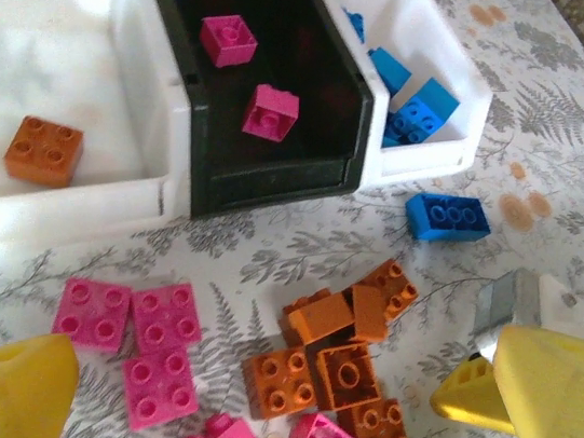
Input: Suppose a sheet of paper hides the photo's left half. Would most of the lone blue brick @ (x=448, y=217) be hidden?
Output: No
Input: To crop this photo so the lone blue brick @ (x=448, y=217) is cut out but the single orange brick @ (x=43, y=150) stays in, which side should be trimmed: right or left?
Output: Right
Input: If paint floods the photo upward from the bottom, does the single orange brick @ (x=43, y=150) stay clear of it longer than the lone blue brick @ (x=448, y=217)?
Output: Yes
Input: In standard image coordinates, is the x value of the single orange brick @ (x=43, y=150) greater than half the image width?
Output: No
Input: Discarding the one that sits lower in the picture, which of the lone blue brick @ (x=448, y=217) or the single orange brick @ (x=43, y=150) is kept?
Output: The single orange brick
